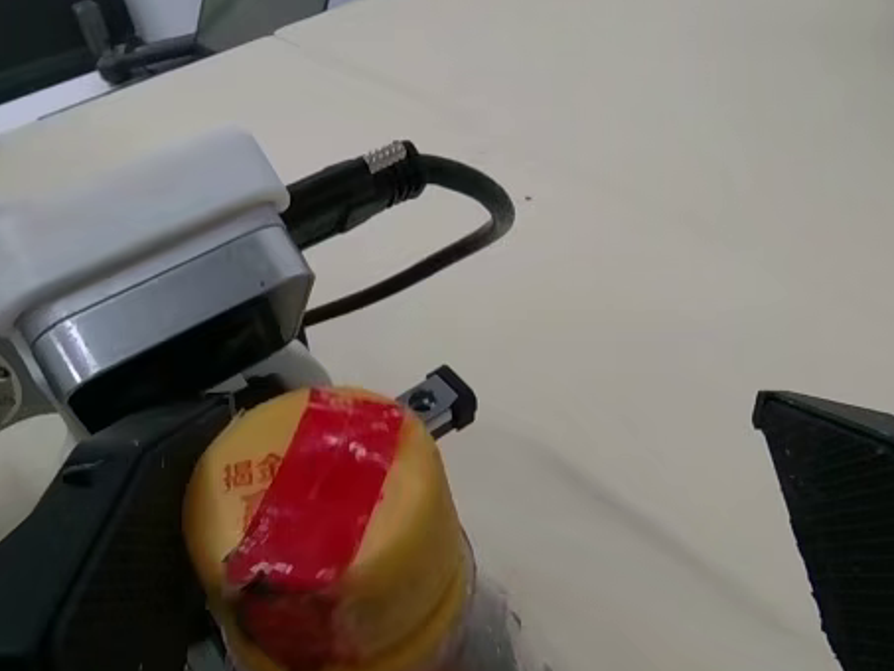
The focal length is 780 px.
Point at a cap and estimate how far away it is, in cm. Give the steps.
Location: (328, 518)
Endpoints: (210, 595), (450, 494)
Apparent span = √((450 - 210)² + (595 - 494)²) = 260 px
True span ≈ 2.8 cm
Distance from the camera = focal length × true span / apparent span = 780 × 2.8 / 260 = 8.4 cm
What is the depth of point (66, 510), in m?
0.070
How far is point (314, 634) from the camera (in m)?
0.080
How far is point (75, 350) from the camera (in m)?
0.112
